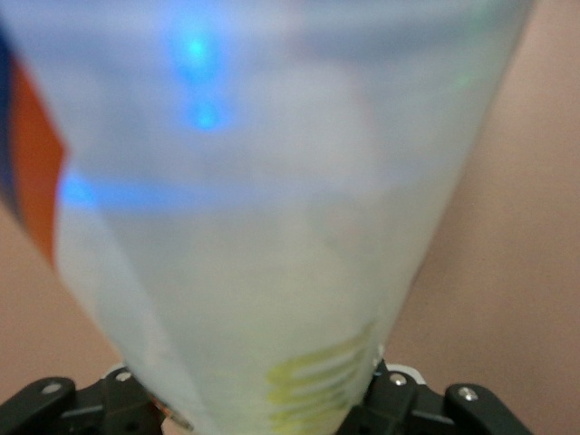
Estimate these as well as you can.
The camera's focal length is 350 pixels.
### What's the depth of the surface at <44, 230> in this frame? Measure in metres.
approximately 0.244 metres

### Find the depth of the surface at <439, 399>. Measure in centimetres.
approximately 10.9 centimetres

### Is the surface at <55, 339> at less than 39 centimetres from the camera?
yes

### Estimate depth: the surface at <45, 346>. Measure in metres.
approximately 0.207 metres

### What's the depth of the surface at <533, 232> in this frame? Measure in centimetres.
approximately 27.1 centimetres

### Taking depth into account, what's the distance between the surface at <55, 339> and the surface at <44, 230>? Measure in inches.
approximately 3.1 inches

